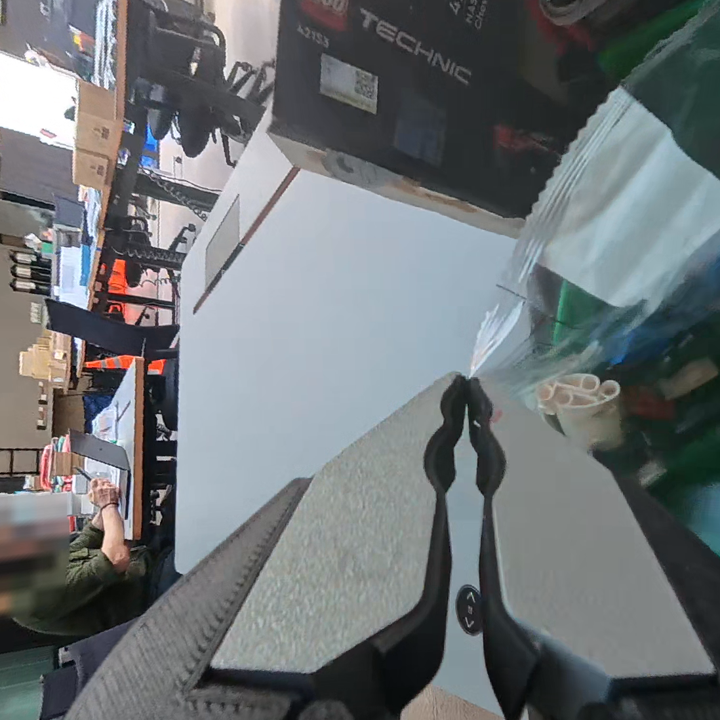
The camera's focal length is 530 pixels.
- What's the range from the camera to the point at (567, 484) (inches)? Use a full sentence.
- The point at (567, 484) has a depth from the camera of 3.4 inches.
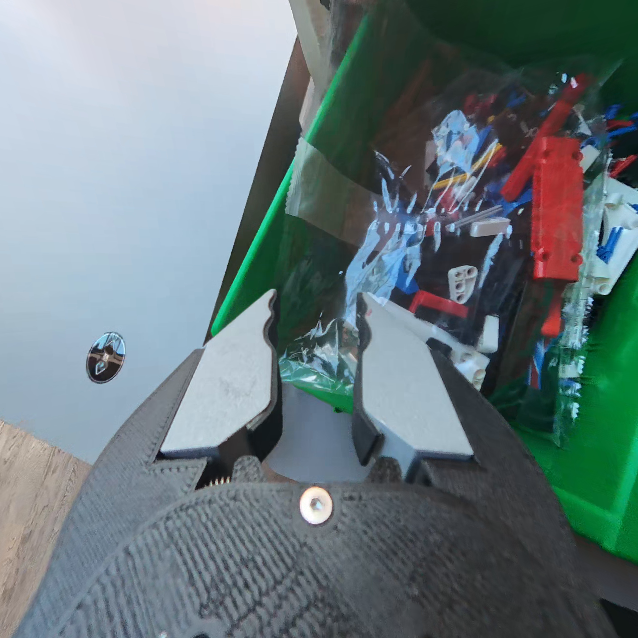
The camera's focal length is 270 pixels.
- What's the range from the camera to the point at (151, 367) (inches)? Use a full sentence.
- The point at (151, 367) has a depth from the camera of 6.8 inches.
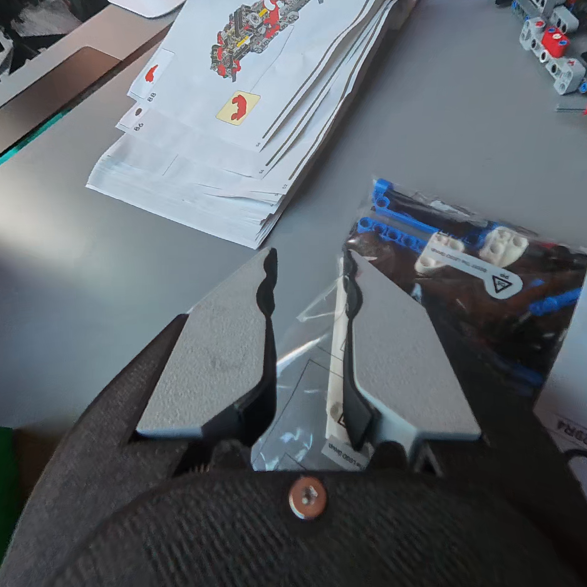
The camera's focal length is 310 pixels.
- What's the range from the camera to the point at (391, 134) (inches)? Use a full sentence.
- The point at (391, 134) has a depth from the camera of 8.7 inches.
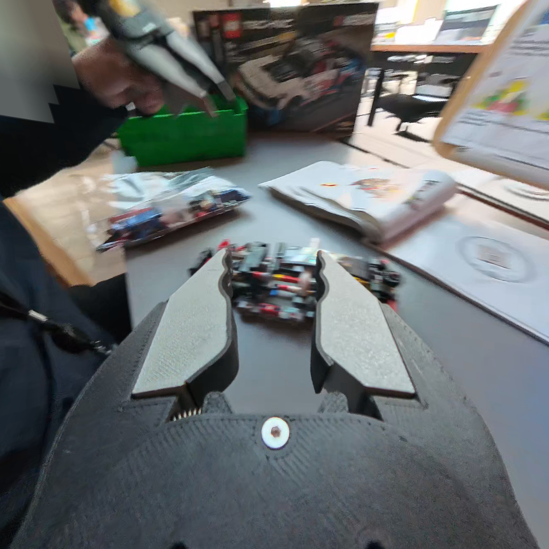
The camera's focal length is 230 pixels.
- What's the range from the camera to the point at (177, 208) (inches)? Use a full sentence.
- The point at (177, 208) has a depth from the camera of 14.0 inches.
